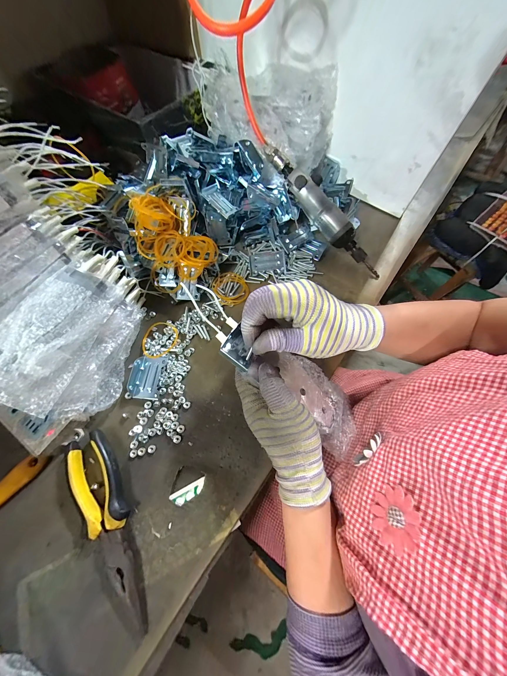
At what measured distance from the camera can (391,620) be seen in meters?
0.14

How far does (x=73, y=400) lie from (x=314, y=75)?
0.56 metres

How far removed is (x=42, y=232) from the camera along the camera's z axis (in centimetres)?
26.3

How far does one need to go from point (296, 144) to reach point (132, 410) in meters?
0.48

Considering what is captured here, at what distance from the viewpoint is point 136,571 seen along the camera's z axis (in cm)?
22.8

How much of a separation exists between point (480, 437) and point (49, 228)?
458 mm

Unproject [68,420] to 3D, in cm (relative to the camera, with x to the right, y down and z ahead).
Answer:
(-21.7, 9.6, 26.3)

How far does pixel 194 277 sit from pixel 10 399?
0.25m

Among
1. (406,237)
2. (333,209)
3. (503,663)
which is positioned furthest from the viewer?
(406,237)

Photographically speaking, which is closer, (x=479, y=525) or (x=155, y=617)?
(x=479, y=525)

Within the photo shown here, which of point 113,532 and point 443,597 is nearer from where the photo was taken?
point 443,597

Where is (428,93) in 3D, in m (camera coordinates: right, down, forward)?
(0.233, -0.327, 0.300)

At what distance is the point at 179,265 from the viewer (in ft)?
1.09

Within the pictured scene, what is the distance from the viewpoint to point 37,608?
0.22 meters

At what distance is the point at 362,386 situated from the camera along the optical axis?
1.323 feet

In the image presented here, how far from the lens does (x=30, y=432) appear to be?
0.26 meters

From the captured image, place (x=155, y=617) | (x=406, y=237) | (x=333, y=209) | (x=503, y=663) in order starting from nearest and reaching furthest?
(x=503, y=663) < (x=155, y=617) < (x=333, y=209) < (x=406, y=237)

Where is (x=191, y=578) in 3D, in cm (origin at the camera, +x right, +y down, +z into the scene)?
(-6.3, 24.2, 22.6)

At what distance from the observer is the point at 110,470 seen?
0.26m

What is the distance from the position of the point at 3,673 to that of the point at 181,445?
0.22 metres

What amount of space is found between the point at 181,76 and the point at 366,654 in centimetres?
90.6

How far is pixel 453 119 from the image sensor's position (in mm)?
296

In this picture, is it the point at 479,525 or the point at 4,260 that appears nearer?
the point at 479,525
